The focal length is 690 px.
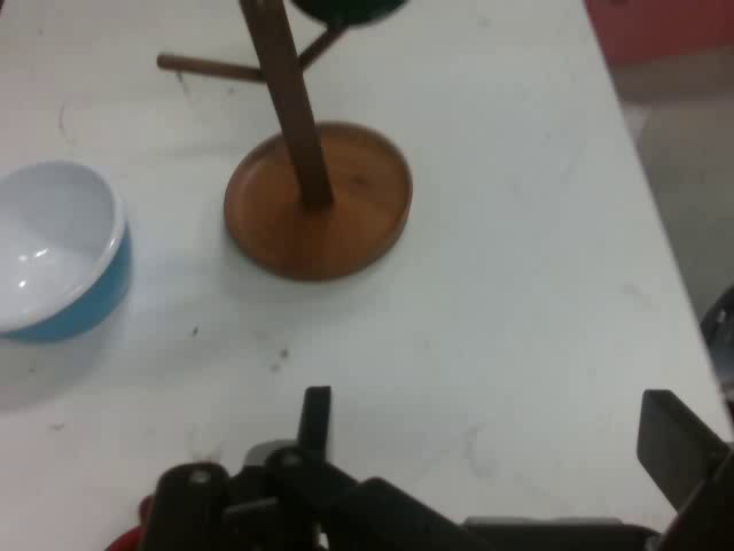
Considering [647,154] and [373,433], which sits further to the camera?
[647,154]

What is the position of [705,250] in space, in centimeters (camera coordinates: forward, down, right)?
(115.9, -4.0, 55.9)

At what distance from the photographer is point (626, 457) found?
418mm

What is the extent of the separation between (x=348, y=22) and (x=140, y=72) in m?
0.37

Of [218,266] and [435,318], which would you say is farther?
[218,266]

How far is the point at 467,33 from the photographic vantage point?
638 millimetres

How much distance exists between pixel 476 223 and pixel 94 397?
30.5 cm

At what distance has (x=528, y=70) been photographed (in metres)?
0.60

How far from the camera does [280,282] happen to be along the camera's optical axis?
20.61 inches

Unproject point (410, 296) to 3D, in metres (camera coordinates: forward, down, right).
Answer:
(0.501, 0.016, 0.031)

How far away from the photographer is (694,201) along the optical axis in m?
1.21

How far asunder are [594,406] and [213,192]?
34.2 cm

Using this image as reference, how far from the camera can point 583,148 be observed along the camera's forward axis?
54.8cm

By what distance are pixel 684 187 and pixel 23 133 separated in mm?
1041

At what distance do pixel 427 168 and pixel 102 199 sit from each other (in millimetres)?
251

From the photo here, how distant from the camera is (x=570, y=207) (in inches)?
20.51

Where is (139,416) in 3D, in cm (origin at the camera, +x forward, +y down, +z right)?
(48.2, 9.8, -15.7)

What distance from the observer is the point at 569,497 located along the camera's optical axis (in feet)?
1.35

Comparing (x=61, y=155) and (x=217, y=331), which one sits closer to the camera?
(x=217, y=331)

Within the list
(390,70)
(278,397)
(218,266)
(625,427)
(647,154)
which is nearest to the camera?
(625,427)

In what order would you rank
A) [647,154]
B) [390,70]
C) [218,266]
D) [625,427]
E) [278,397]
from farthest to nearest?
[647,154] → [390,70] → [218,266] → [278,397] → [625,427]

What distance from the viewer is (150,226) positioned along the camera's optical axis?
1.874 feet

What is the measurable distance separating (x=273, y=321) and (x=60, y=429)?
6.42 inches
